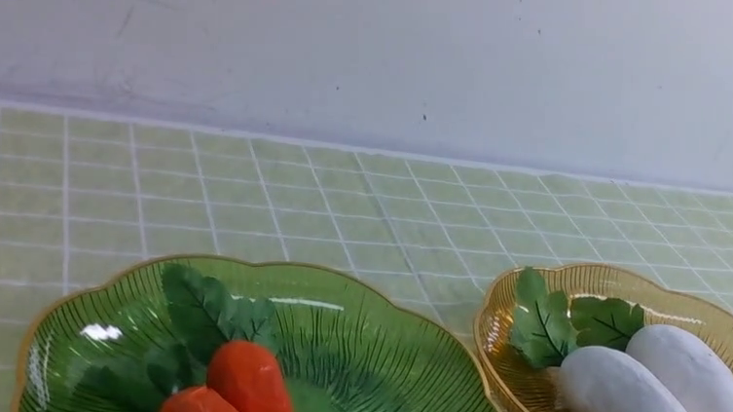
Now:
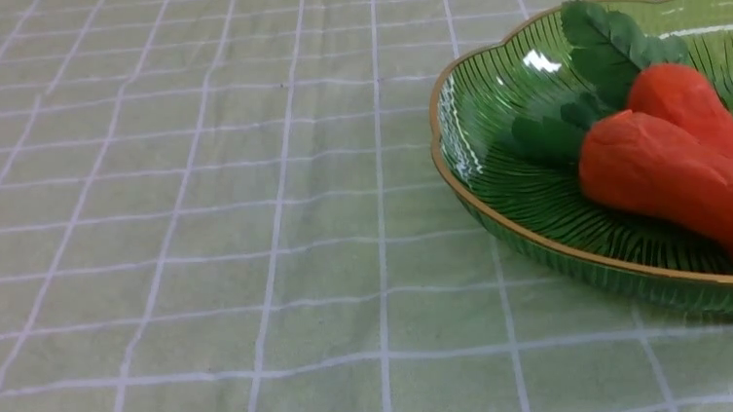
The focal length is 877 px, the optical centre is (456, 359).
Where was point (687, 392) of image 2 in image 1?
out of view
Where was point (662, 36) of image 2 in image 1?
[252, 299]
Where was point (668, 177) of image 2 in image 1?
out of view
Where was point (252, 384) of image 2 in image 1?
out of view
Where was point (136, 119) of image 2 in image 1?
out of view
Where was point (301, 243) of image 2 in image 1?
out of view
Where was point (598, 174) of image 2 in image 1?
out of view
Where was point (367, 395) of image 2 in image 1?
out of view
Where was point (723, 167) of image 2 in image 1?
out of view
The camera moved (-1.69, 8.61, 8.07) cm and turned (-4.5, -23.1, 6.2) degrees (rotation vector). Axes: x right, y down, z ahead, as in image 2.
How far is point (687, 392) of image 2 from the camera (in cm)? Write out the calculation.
Same point in image 1: out of view, so can't triangulate
Depth ~ 30.0 cm
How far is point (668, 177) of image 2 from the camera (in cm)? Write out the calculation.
Same point in image 1: out of view, so can't triangulate
Depth ~ 32.6 cm
